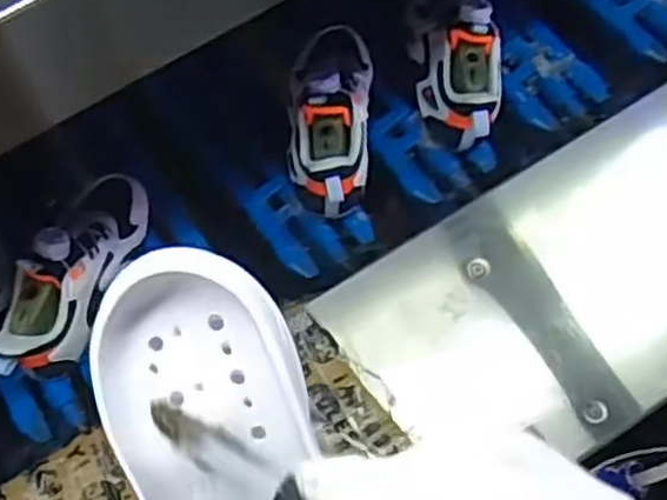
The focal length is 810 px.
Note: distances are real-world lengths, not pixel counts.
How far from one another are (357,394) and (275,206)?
0.700 ft

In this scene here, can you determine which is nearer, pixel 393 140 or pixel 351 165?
pixel 351 165

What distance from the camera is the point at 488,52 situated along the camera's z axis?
0.760 metres

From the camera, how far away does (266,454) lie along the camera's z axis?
0.294 metres

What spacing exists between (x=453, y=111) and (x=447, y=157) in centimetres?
5.0

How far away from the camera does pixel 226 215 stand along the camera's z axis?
77.7 cm

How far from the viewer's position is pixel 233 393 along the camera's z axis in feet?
0.975

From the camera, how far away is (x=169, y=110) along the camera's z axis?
0.834m

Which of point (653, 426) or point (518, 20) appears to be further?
point (653, 426)

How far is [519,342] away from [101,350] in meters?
0.994

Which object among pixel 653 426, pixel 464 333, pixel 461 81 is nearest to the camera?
pixel 461 81

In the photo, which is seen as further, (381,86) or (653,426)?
(653,426)

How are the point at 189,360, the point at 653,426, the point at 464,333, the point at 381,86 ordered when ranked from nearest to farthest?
the point at 189,360, the point at 381,86, the point at 653,426, the point at 464,333

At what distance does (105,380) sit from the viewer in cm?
28.3

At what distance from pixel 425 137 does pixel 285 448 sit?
1.795 feet

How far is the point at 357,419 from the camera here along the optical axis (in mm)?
652

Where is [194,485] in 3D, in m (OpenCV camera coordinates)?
(-0.052, 0.088, 0.292)

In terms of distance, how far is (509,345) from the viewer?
1206 millimetres

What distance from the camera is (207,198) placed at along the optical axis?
0.791m

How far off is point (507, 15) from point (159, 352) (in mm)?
681

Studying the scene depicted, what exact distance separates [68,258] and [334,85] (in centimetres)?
26.9

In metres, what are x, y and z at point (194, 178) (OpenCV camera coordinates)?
(-0.138, -0.070, 0.807)

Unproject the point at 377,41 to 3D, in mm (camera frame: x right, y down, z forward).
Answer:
(45, -222, 920)
